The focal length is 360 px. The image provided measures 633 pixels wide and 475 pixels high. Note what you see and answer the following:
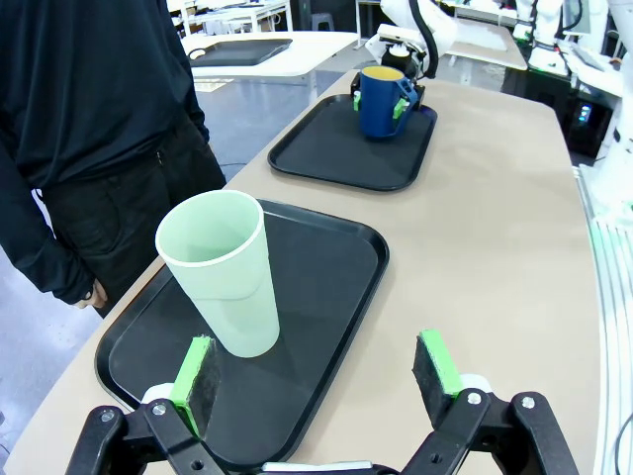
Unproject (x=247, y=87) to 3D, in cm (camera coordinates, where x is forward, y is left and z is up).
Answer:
(339.0, 70.8, 159.9)

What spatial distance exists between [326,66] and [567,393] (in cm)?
408.2

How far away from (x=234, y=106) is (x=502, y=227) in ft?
9.99

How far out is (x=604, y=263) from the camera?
58.0 cm

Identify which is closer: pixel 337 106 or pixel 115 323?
pixel 115 323

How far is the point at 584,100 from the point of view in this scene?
2012 millimetres

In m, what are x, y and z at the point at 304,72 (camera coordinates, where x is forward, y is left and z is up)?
(1.027, 0.040, 0.531)

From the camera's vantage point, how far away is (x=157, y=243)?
0.836ft

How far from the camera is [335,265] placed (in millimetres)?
443

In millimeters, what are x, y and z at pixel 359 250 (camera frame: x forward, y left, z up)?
(458, -55, -9)

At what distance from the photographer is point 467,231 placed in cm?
47.3

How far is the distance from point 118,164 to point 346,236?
366mm

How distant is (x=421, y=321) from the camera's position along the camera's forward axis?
380mm

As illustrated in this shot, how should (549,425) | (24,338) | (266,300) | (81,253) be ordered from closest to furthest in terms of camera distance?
1. (549,425)
2. (266,300)
3. (81,253)
4. (24,338)

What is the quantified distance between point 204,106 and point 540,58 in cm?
285.4

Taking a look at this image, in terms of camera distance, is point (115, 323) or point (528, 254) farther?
point (528, 254)

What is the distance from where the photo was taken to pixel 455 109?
75.4cm

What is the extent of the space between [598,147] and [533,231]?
2649mm

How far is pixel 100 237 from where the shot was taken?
0.52 metres

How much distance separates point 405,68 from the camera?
0.64 m

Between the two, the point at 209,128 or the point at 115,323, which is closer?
the point at 115,323

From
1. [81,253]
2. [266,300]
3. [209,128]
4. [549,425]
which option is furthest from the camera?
[209,128]

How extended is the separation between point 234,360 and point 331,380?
0.11 metres
